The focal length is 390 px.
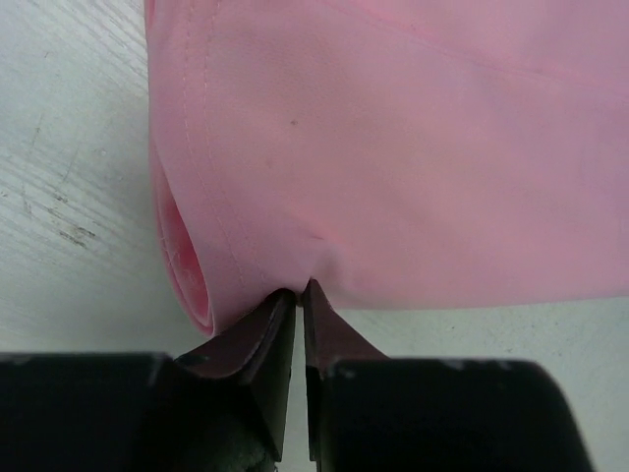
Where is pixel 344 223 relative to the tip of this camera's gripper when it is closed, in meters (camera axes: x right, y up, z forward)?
(0.018, 0.024, 0.002)

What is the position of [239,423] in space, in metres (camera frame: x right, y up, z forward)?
(-0.010, -0.026, 0.055)

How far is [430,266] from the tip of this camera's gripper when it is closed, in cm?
6.1

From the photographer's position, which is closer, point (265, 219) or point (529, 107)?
point (265, 219)

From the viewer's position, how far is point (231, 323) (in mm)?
139

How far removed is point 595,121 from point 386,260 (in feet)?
0.384

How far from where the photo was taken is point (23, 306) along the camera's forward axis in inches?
4.77

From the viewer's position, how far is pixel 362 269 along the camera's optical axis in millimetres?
159

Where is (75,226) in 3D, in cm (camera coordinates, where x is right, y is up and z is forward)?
(-7.4, 0.4, 12.0)

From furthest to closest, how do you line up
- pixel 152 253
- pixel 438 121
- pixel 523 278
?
1. pixel 523 278
2. pixel 438 121
3. pixel 152 253

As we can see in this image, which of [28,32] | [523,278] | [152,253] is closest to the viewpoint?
[28,32]

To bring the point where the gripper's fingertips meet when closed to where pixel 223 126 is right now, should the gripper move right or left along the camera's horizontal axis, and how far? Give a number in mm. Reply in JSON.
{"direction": "left", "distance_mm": 24}

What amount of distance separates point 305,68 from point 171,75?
0.043 m

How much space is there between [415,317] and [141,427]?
0.159 m

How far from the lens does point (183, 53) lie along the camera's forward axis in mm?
117

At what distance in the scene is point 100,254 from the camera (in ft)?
0.409

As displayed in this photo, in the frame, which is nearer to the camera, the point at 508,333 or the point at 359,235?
the point at 359,235

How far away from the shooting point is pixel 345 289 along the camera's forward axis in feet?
0.523

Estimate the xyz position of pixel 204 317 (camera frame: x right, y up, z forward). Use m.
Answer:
(-0.039, -0.028, 0.140)

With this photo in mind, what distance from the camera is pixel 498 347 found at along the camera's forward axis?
202mm

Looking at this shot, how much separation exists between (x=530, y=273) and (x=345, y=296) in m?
0.100

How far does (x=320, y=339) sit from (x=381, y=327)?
93 millimetres

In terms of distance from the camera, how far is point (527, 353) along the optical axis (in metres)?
0.211

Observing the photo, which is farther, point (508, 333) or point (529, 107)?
point (508, 333)

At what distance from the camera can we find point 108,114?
115 millimetres

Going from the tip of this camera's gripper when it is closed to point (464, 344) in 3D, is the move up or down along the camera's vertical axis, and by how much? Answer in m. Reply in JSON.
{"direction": "down", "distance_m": 0.035}

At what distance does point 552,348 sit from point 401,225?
134 mm
